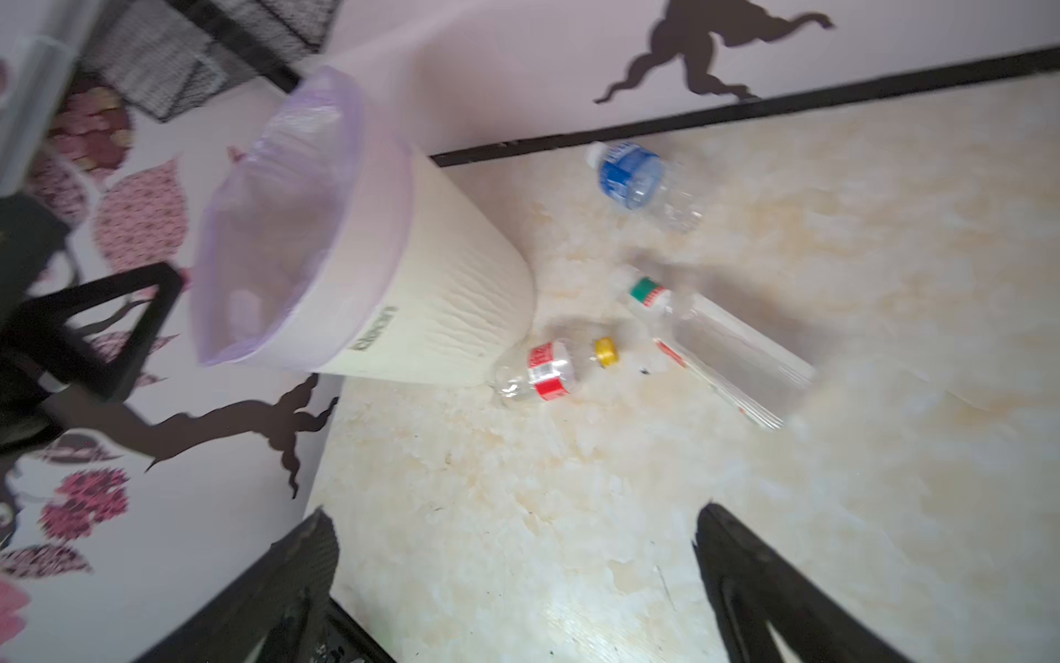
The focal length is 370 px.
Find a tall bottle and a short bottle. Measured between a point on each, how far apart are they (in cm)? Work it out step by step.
Tall bottle: pixel (649, 185), depth ≈ 44.5 cm
Short bottle: pixel (539, 374), depth ≈ 41.7 cm
Offset in the image plane ≈ 24.7 cm
Depth offset = 44.5 - 41.7 = 2.8 cm
Distance = √(offset in the image plane² + depth offset²) = √(24.7² + 2.8²) = 24.9 cm
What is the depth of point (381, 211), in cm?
28.3
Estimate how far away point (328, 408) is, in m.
0.754
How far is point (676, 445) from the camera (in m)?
0.381
